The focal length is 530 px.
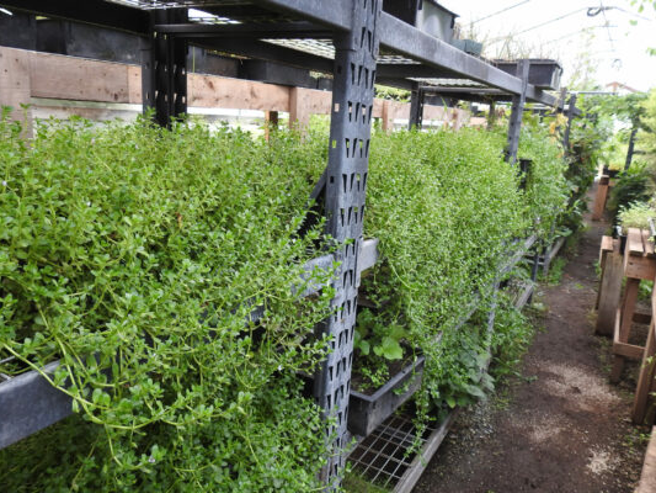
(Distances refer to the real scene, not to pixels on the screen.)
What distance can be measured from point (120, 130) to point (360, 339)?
1249mm

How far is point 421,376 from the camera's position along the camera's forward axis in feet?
7.41

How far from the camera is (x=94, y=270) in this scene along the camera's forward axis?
0.94 meters

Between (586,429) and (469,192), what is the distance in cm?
247

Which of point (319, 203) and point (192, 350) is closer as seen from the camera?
point (192, 350)

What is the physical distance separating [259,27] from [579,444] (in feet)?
11.6

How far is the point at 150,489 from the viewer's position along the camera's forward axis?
3.55ft

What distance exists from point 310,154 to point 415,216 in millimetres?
495

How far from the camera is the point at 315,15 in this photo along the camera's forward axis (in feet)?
4.11

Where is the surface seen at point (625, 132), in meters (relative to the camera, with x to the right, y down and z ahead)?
(5.85, -2.23, 10.21)

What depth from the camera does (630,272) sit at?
3950 millimetres

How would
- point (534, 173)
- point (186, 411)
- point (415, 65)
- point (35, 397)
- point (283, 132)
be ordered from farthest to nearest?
point (534, 173), point (415, 65), point (283, 132), point (186, 411), point (35, 397)

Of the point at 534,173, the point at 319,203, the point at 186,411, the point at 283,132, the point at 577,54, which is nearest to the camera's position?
the point at 186,411

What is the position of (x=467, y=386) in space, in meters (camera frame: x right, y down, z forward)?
(0.89, 0.89, 3.34)

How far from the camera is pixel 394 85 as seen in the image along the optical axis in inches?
156

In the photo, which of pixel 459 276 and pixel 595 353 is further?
pixel 595 353

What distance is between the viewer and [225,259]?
1.15m

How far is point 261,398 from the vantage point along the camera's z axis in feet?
4.80

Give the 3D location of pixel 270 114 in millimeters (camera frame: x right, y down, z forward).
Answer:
(-386, -884, 3519)

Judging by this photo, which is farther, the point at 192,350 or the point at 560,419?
the point at 560,419

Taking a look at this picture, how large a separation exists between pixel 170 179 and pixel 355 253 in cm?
66

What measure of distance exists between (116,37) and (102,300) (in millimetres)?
1675

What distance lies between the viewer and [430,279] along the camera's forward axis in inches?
88.4
